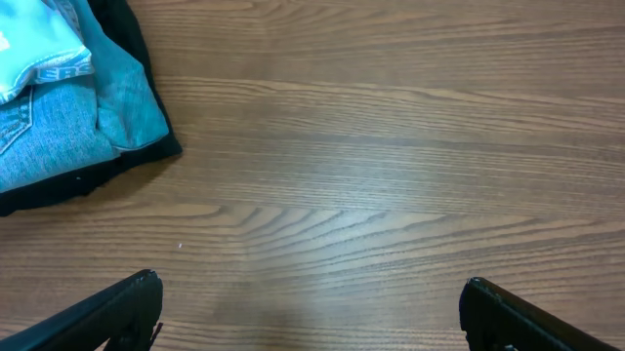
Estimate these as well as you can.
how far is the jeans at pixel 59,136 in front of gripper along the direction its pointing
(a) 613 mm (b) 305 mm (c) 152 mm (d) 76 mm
c
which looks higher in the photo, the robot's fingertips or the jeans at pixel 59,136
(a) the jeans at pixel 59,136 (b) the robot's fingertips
a
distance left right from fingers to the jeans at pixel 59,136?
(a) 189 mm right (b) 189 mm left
b
